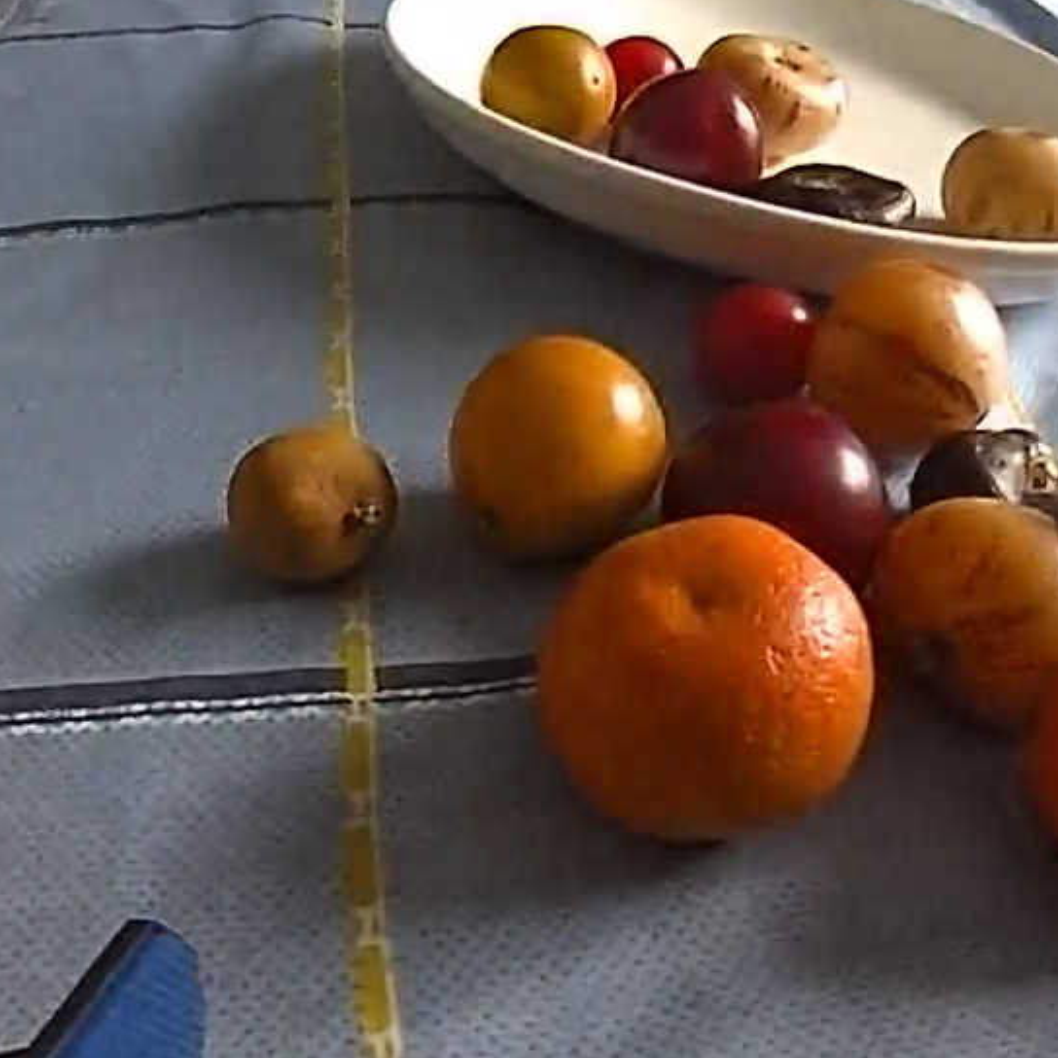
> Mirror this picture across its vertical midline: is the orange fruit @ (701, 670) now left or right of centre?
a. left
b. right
a
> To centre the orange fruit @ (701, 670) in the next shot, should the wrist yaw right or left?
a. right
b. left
a
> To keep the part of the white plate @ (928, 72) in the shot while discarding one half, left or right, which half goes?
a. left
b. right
a
